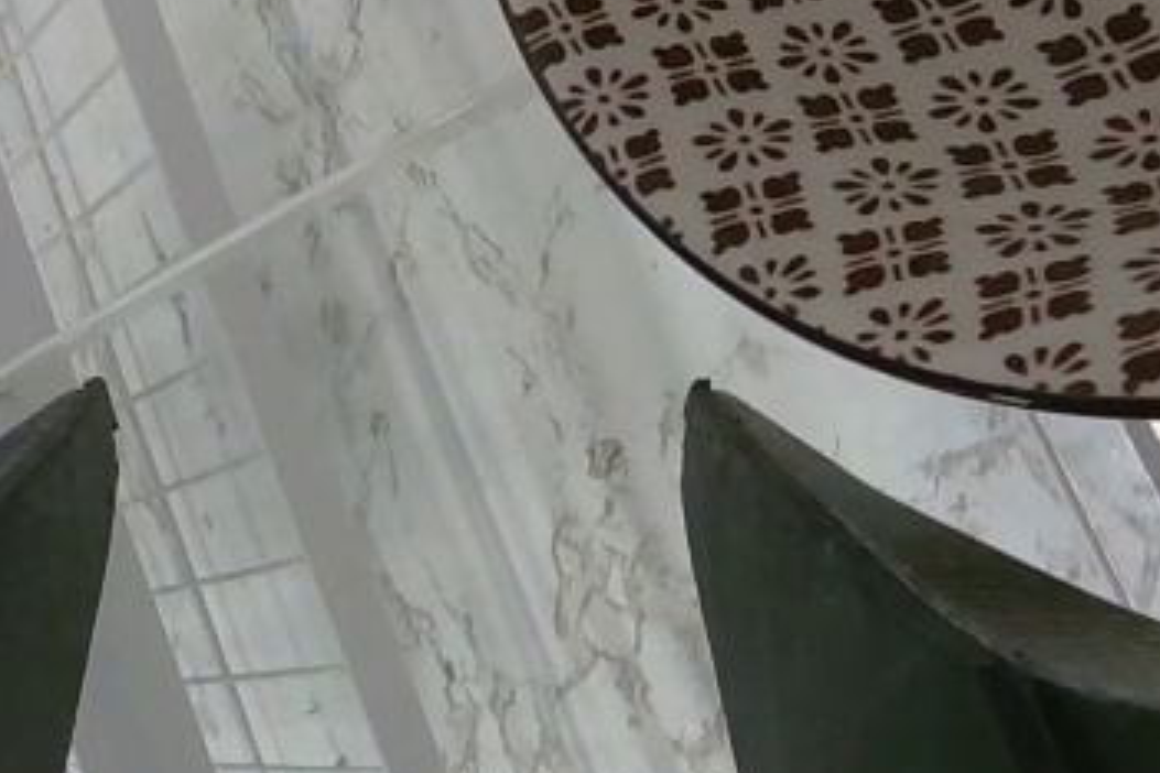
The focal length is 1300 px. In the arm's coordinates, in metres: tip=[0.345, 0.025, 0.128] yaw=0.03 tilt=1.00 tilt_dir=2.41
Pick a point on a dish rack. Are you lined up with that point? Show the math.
Dish rack: pixel (4, 74)
Going straight down, the gripper lands at: (909, 247)
Gap right in the picture ≈ -0.351 m
Gap up in the picture ≈ 0.002 m
Picture right, in the arm's axes = (cos(yaw), sin(yaw)) = (cos(0.03), sin(0.03)) = (1.000, 0.030)
Picture up, in the arm's axes = (-sin(yaw), cos(yaw)) = (-0.030, 1.000)
Move = gap right × picture right + gap up × picture up = -0.351 × (1.000, 0.030) + 0.002 × (-0.030, 1.000) = (-0.351, -0.009) m
New position = tip + move = (0.345, 0.025) + (-0.351, -0.009) = (-0.006, 0.016) m
Distance to move = √((-0.351)² + (-0.009)²) = 0.351 m
Lined up (within 0.02 m)? 0.351 ≥ 0.02, so no
